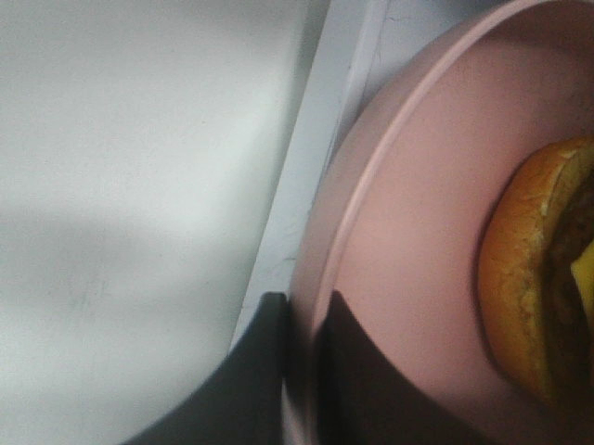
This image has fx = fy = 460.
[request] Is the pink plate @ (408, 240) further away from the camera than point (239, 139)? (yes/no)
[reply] no
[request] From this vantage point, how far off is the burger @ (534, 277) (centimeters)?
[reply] approx. 16.2 centimeters
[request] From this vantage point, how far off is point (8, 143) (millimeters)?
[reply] approx. 156 millimeters
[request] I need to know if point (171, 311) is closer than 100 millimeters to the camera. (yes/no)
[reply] no
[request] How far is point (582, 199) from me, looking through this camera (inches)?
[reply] approx. 6.4 inches
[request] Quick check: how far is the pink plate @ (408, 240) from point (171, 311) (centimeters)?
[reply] approx. 10.1 centimeters
